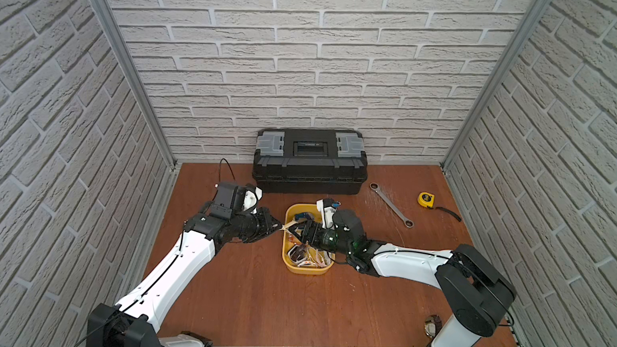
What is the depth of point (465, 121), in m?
1.103
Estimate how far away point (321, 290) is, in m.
0.889
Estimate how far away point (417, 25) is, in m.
0.847
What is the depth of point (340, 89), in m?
1.007
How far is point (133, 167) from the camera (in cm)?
99.1
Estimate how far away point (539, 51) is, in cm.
80.3
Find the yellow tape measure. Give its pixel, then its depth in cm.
(427, 199), 108.8 cm
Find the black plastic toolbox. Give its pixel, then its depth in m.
(298, 161), 0.996 m
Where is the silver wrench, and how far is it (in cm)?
(374, 186), 114.7 cm
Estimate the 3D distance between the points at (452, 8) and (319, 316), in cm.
95.4
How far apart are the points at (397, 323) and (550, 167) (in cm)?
58.7
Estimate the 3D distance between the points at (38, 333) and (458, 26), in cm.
132.4
